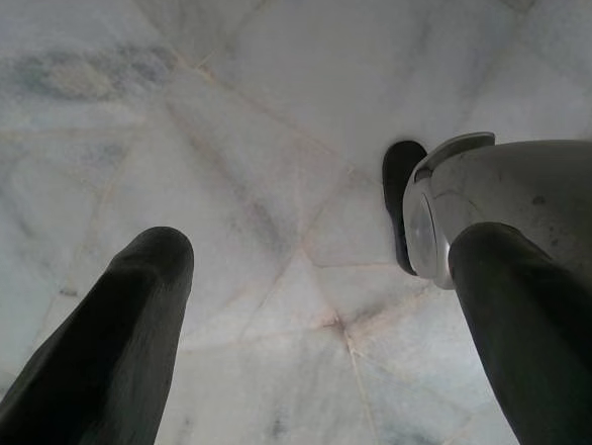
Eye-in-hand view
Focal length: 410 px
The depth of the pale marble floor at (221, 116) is 58.0 cm.
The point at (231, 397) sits 64.7 cm from the camera.
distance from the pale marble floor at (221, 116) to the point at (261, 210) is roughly 14.3 cm
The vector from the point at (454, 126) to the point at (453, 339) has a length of 30.2 cm.
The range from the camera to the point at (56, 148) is 61.2 cm.
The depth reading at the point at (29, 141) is 61.4 cm.
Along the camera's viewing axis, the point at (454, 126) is 55.5 cm out.
